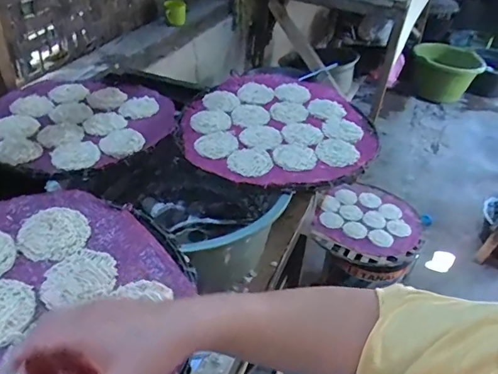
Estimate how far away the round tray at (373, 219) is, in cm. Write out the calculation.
Edge pixels: (310, 225), (422, 225)
Physical size ≈ 39.2 cm
Size in the image = 422 - 310 = 112 px
Focal length ≈ 440 px
Distance from the camera = focal length * physical size / size in the image = 440 * 39.2 / 112 = 154.0 cm
